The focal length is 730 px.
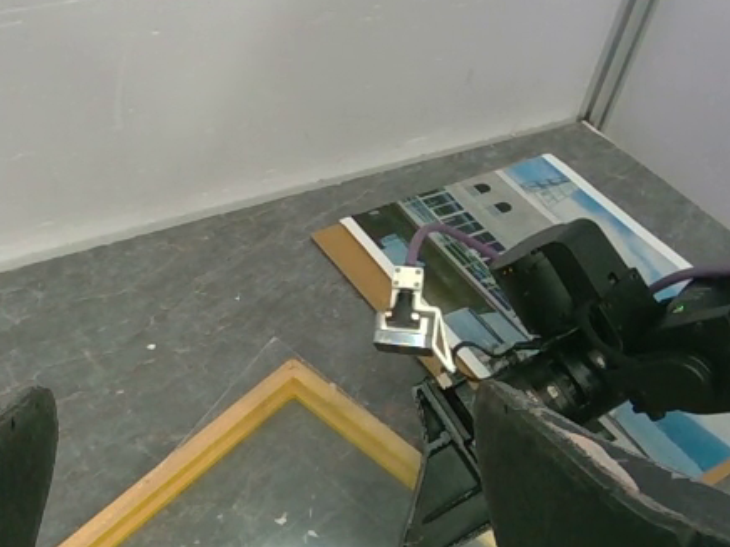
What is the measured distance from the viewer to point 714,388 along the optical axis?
40.8cm

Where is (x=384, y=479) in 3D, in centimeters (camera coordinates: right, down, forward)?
(1.4, 16.2, 56.6)

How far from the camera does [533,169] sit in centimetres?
89.0

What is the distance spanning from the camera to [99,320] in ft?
2.111

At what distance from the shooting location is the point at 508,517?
131 millimetres

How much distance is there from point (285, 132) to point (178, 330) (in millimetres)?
259

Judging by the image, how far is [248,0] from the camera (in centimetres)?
67.1

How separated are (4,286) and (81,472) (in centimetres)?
22.8

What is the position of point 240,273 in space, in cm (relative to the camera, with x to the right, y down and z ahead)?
(-12.5, 0.0, 71.0)

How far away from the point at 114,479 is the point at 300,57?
1.465 feet

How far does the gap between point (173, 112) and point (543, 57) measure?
465mm

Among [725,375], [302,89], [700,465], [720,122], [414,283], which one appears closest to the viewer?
[725,375]

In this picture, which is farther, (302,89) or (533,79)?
(533,79)

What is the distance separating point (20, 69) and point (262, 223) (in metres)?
0.281

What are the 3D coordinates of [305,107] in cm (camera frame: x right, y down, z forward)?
(-6.6, -17.6, 78.0)

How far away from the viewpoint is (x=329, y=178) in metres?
0.840

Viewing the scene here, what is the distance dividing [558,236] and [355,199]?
39.2cm

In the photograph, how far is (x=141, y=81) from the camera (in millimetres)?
662

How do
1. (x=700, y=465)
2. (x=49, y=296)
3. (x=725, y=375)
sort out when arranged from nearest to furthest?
(x=725, y=375) < (x=700, y=465) < (x=49, y=296)

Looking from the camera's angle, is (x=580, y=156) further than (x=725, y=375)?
Yes

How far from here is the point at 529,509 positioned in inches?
4.71

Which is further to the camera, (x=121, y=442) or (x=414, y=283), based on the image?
(x=121, y=442)

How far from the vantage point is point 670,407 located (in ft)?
1.389
